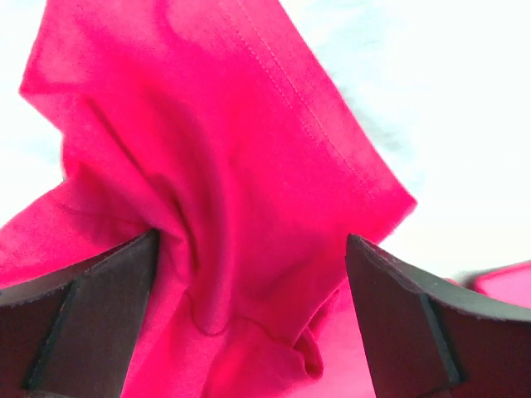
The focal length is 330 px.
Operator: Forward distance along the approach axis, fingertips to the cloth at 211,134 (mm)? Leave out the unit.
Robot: 24
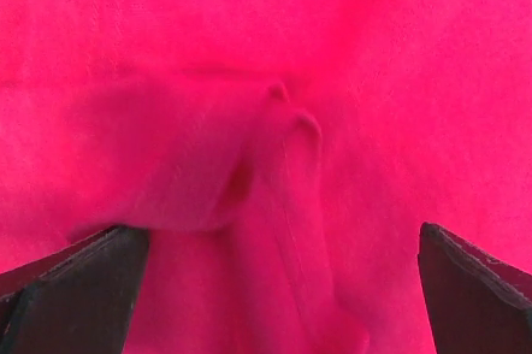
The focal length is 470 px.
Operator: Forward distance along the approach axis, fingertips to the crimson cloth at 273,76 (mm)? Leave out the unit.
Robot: 42
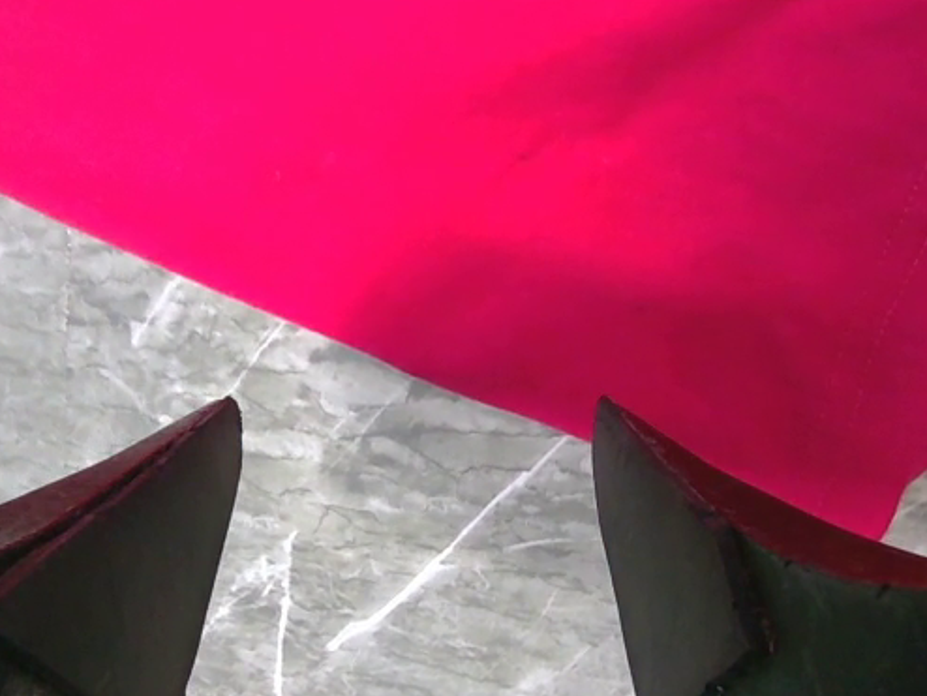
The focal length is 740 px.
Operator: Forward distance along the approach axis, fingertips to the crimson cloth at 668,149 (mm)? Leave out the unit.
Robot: 46
